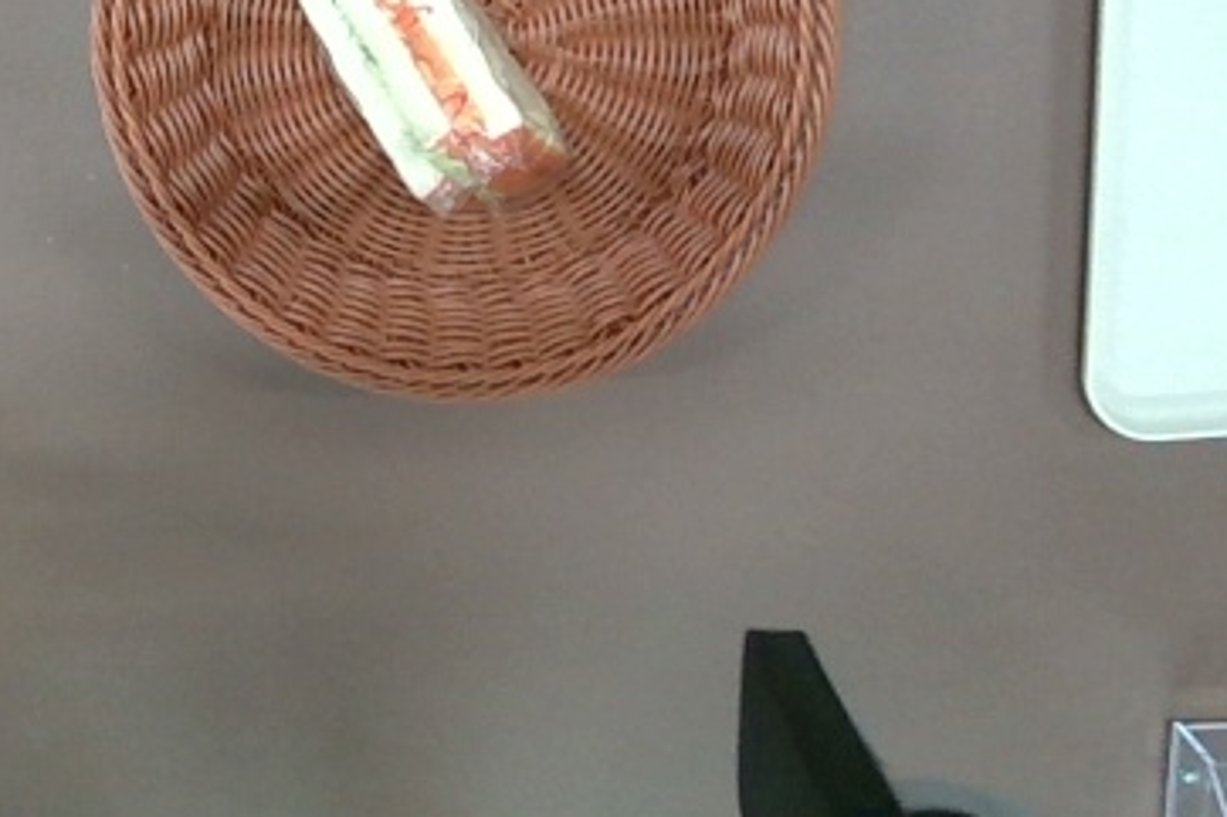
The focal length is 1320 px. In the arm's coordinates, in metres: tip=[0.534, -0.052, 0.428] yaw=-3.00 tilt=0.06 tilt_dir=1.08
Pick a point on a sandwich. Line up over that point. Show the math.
Sandwich: pixel (415, 45)
Spot straight below the gripper: (454, 195)
Offset right in the image ≈ -0.014 m
Offset up in the image ≈ 0.049 m
Image right, in the arm's axes = (cos(yaw), sin(yaw)) = (cos(-3.00), sin(-3.00)) = (-0.990, -0.141)
Image up, in the arm's axes = (-sin(yaw), cos(yaw)) = (0.141, -0.990)
Move = offset right × image right + offset up × image up = -0.014 × (-0.990, -0.141) + 0.049 × (0.141, -0.990) = (0.021, -0.047) m
Target = tip + move = (0.534, -0.052) + (0.021, -0.047) = (0.555, -0.099) m
Length of the move = √(0.021² + (-0.047)²) = 0.051 m
Lined up before the move (within 0.02 m)? 0.051 ≥ 0.02, so no
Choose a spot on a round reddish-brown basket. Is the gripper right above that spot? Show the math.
Round reddish-brown basket: pixel (184, 147)
Spot straight below the gripper: (454, 195)
Offset right in the image ≈ -0.116 m
Offset up in the image ≈ 0.002 m
Image right, in the arm's axes = (cos(yaw), sin(yaw)) = (cos(-3.00), sin(-3.00)) = (-0.990, -0.141)
Image up, in the arm's axes = (-sin(yaw), cos(yaw)) = (0.141, -0.990)
Move = offset right × image right + offset up × image up = -0.116 × (-0.990, -0.141) + 0.002 × (0.141, -0.990) = (0.115, 0.014) m
Target = tip + move = (0.534, -0.052) + (0.115, 0.014) = (0.649, -0.038) m
Length of the move = √(0.115² + 0.014²) = 0.116 m
Lined up (within 0.02 m)? 0.116 ≥ 0.02, so no
